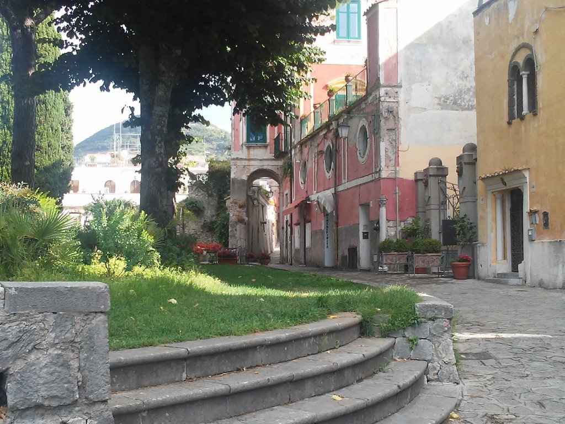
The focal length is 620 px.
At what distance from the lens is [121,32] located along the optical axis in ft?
48.9

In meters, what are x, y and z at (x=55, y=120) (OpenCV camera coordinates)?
(-9.93, -4.02, 27.08)

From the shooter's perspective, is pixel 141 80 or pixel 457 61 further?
pixel 457 61

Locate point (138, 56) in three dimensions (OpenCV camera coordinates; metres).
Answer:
(-3.37, -3.63, 14.46)

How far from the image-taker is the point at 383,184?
20953mm

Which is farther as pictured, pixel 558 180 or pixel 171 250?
pixel 558 180

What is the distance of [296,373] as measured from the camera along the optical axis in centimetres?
450

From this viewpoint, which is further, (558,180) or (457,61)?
(457,61)

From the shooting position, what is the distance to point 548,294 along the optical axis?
40.8 feet

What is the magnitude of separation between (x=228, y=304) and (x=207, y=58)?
946 centimetres

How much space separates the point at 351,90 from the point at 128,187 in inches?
1855

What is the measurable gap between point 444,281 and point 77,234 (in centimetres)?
994

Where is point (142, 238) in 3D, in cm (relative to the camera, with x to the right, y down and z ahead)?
(-226, 43, 1002)

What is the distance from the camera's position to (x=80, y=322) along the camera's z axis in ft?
10.9

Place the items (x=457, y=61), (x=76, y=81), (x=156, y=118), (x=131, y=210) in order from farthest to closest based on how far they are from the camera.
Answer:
(x=457, y=61)
(x=76, y=81)
(x=156, y=118)
(x=131, y=210)

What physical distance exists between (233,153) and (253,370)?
30.2 meters

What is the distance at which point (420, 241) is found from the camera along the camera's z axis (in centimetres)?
1819

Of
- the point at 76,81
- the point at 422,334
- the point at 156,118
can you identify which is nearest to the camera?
the point at 422,334

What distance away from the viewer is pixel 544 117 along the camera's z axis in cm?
1412

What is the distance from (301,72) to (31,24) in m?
6.99

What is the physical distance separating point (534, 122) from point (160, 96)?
8.60m

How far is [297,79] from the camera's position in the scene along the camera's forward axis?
16.9 m

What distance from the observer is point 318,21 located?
15633 mm
